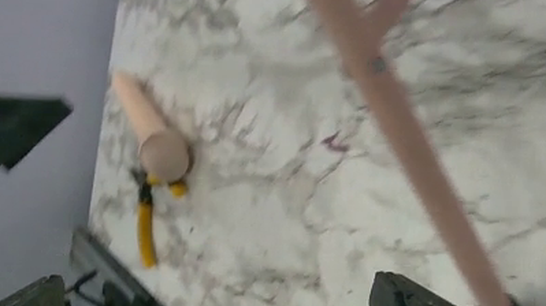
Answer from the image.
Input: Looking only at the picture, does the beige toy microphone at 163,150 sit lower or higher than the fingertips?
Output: Higher.
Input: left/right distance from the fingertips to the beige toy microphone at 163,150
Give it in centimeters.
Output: Left by 7cm.
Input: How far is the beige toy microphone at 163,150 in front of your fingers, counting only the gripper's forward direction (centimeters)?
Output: 31cm.
